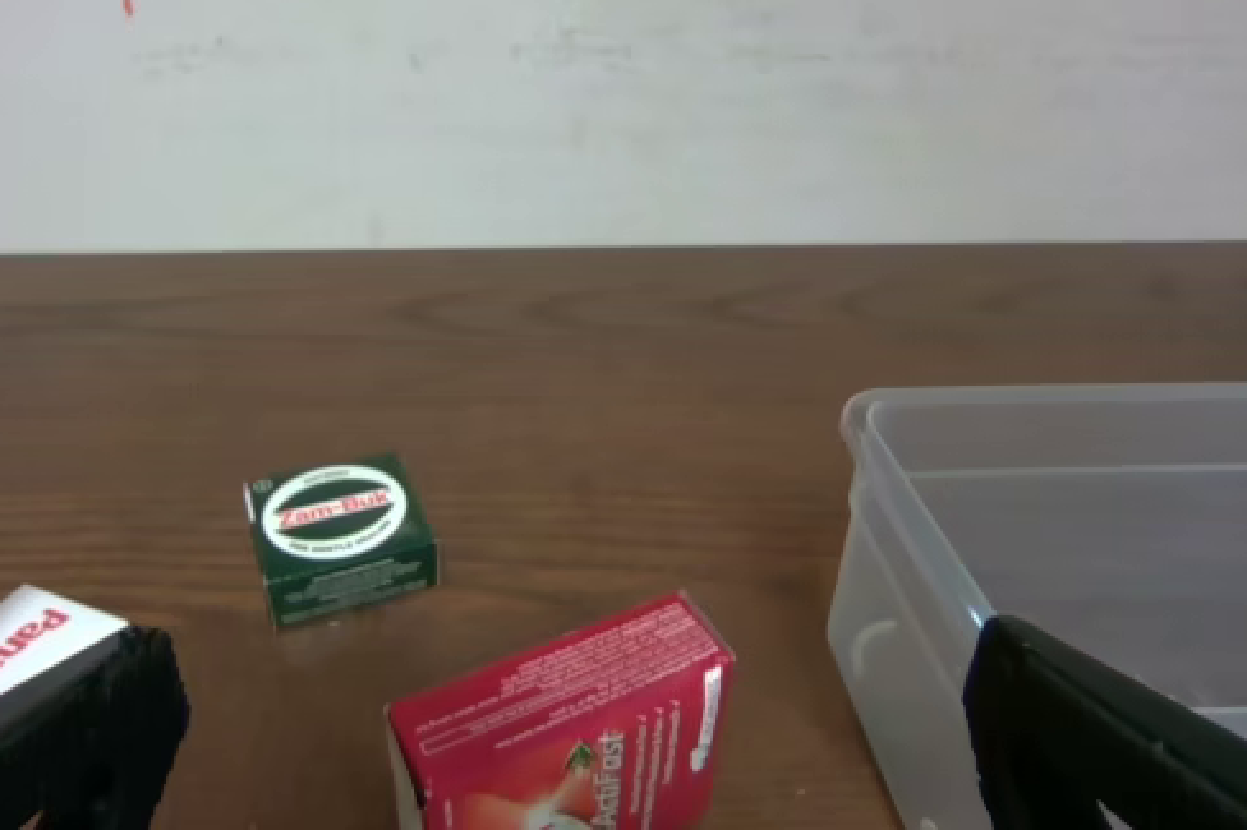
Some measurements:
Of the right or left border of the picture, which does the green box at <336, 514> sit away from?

Right

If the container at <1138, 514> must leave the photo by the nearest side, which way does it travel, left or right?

Right

